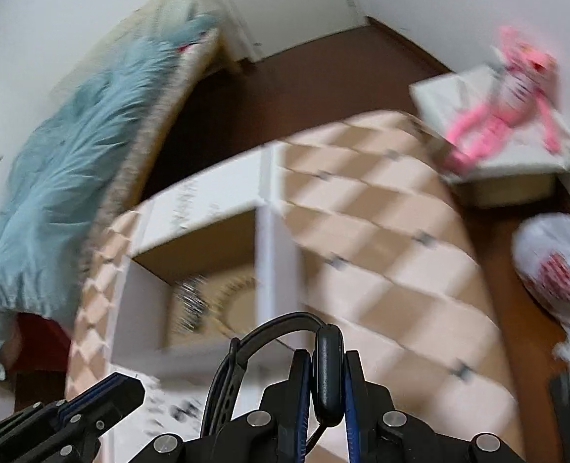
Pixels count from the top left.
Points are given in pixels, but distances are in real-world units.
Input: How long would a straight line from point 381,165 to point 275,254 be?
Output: 175 millimetres
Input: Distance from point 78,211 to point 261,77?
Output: 1677 millimetres
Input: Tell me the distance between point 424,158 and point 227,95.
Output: 1899 millimetres
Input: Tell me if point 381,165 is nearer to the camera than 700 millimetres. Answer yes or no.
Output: yes
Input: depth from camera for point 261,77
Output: 1888 millimetres
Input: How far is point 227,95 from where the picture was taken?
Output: 1918 millimetres
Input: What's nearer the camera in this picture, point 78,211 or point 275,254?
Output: point 275,254
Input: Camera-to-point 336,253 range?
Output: 284 millimetres
